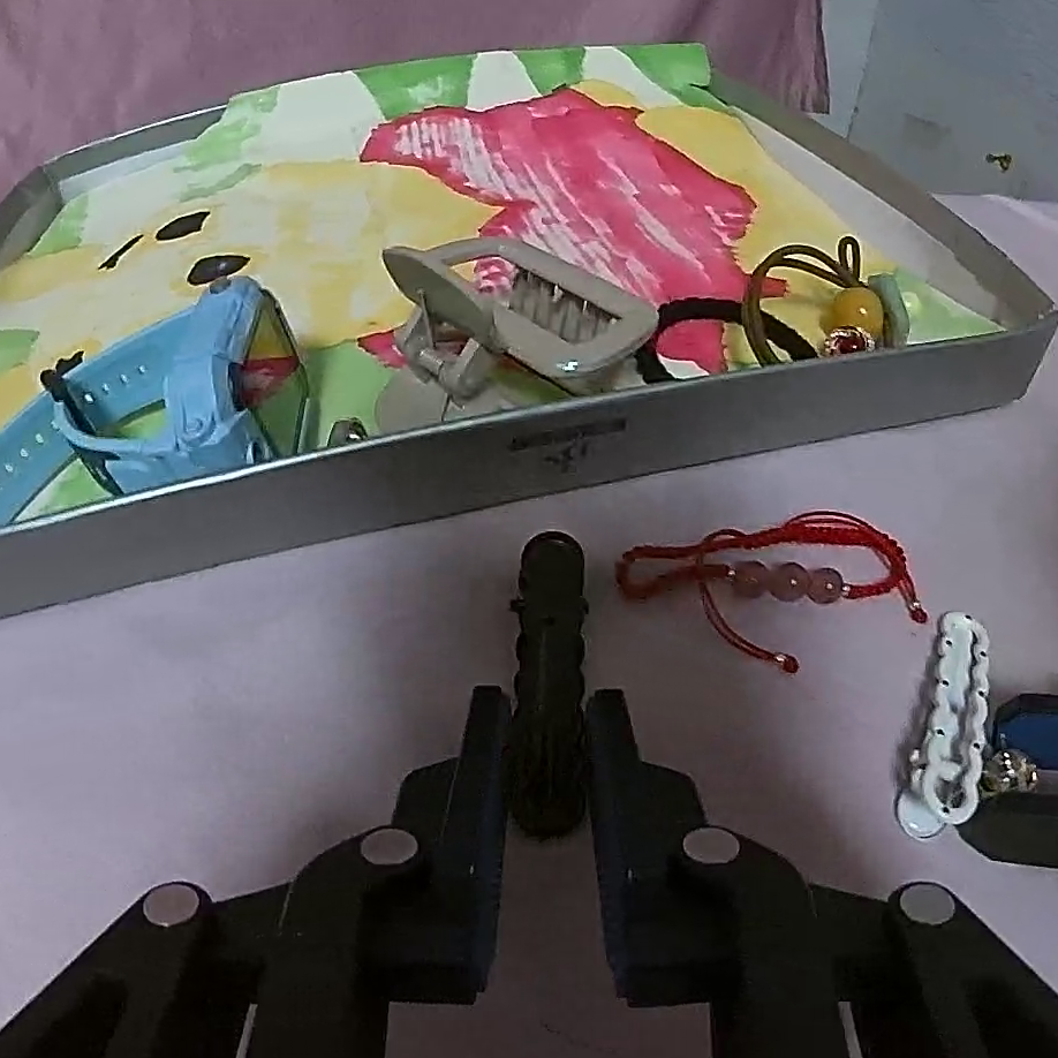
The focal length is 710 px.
In OpenGL-style texture coordinates with v = 0 at the bottom of the image, which has the greater v, the black hair clip or the blue watch?
[A] the black hair clip
[B] the blue watch
Answer:
B
From the middle of the image, which direction, right or left, should a sideways sweep go so that it meets the blue watch on its way to the border?
[A] right
[B] left
Answer:
B
A horizontal line sweeps up the photo from the bottom edge. Which of the blue watch or the black hair clip does it touch first?
[A] the blue watch
[B] the black hair clip
Answer:
B
Bucketing x into two bins where bin 0 is the right half, which does the blue watch fall in, column 0 or column 1?
[A] column 0
[B] column 1
Answer:
B
